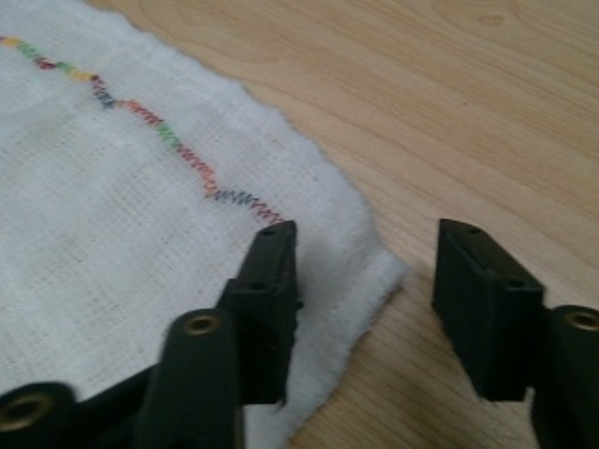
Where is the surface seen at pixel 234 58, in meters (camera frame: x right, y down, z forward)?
(-0.024, -0.063, 0.156)

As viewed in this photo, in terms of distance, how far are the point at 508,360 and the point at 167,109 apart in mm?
131

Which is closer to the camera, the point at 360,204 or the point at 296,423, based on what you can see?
the point at 296,423

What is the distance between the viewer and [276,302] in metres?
0.07

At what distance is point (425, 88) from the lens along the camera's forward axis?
140mm

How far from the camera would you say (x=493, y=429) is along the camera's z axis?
93mm

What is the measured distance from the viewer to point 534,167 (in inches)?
4.78

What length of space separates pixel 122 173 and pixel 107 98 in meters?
0.04

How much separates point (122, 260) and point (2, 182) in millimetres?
54

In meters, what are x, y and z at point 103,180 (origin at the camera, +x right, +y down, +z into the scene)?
(-0.063, -0.014, 0.137)

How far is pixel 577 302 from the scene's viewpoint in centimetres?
10.3

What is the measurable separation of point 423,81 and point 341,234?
70 mm

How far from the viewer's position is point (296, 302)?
0.09 metres

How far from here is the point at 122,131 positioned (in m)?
0.15

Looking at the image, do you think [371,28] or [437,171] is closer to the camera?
[437,171]

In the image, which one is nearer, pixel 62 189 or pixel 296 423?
pixel 296 423

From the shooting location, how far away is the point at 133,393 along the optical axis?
64mm

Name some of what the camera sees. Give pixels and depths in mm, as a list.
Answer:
- cloth (77, 216): 132 mm
